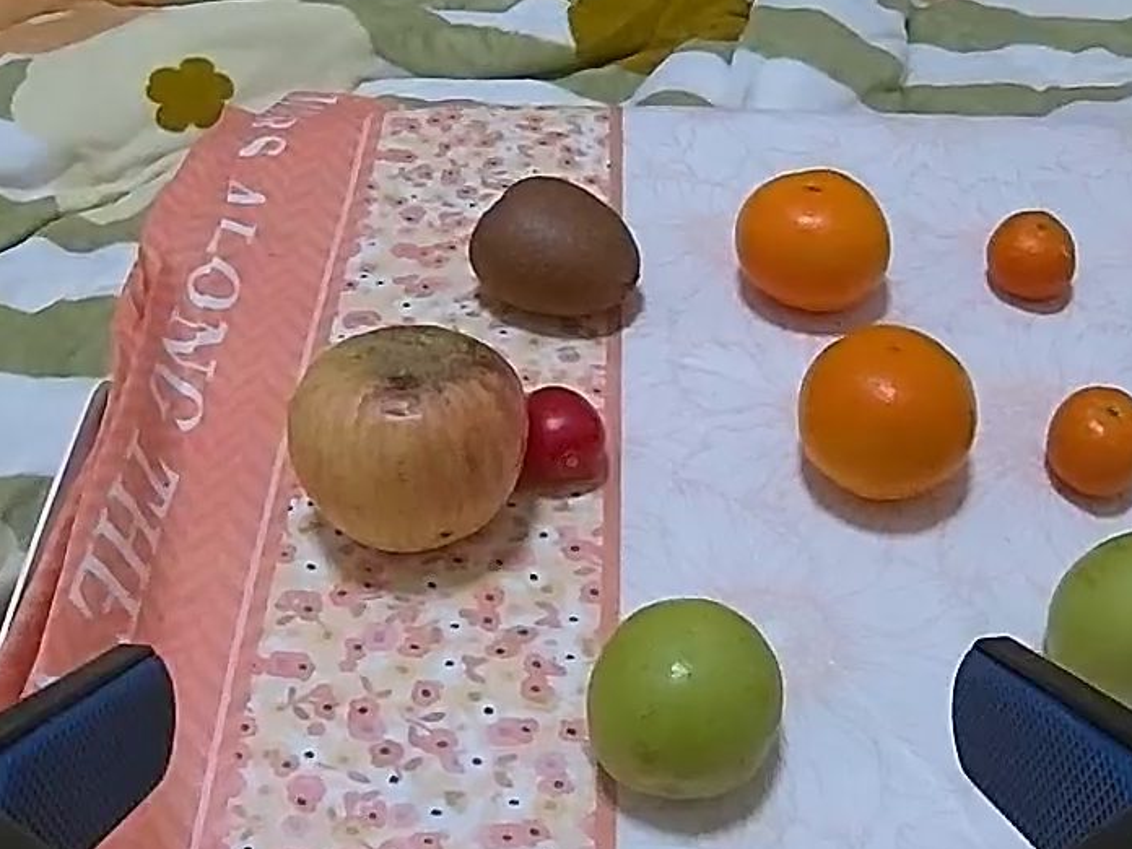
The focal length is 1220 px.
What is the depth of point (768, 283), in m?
0.437
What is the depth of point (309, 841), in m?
0.308
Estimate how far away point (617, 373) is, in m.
0.431
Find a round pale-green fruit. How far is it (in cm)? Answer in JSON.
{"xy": [690, 687], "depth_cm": 29.3}
